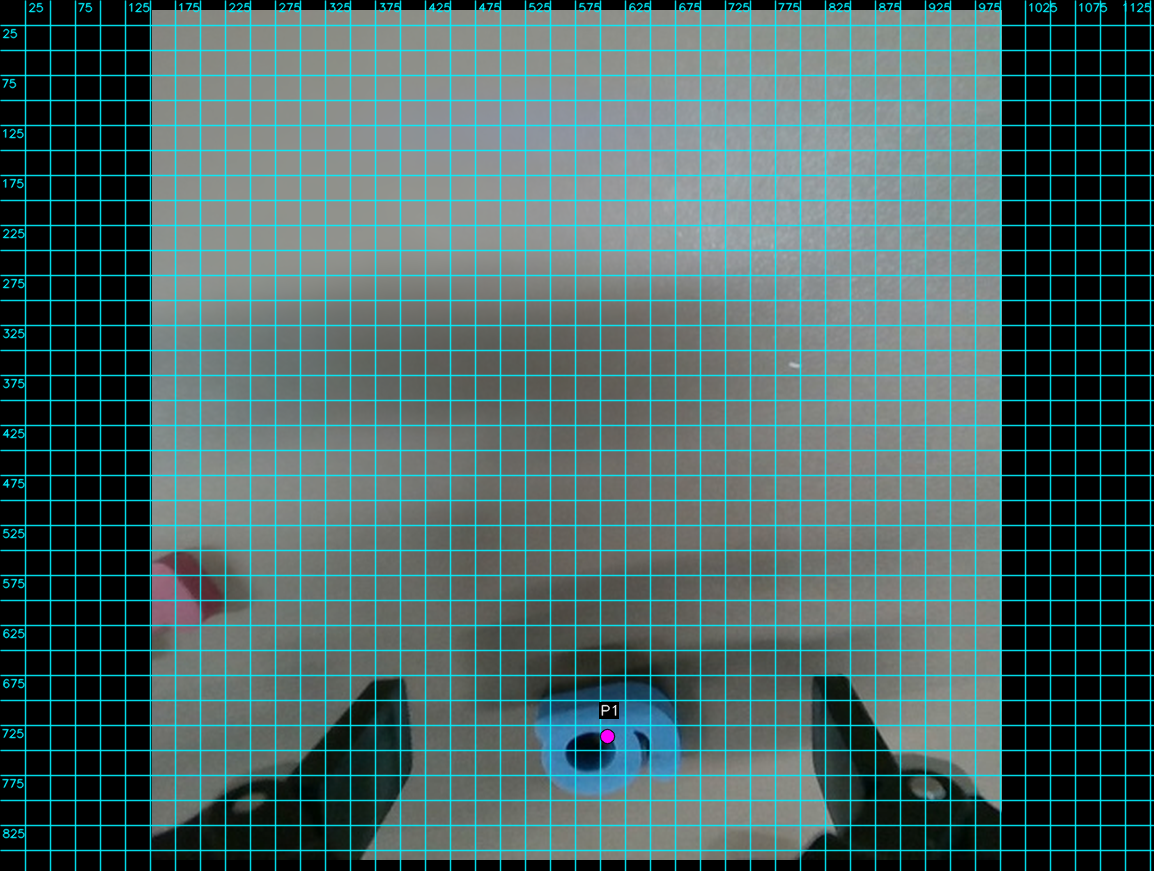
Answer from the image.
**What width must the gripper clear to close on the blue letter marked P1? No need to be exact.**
Roughly 3 cm.

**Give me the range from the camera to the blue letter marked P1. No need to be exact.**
I'd estimate 16 cm.

